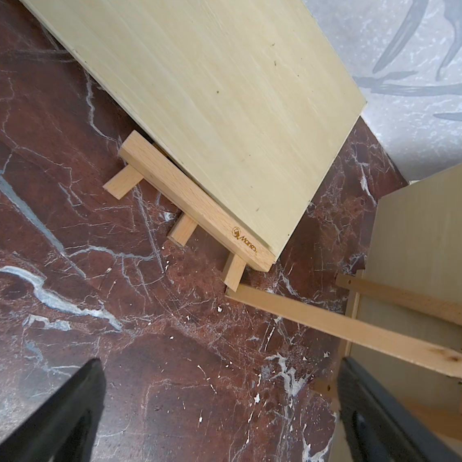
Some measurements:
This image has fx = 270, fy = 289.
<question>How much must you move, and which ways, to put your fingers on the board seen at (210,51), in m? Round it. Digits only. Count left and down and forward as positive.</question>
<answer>0.01, -0.10, 0.29</answer>
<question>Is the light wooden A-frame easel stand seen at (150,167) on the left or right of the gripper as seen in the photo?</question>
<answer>left</answer>
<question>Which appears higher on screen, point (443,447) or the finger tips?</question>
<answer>the finger tips</answer>
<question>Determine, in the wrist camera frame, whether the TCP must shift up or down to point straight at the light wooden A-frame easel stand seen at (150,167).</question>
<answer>up</answer>
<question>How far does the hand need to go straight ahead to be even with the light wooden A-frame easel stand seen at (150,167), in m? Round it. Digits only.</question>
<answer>0.18</answer>
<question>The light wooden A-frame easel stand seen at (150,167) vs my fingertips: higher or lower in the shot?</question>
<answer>higher</answer>
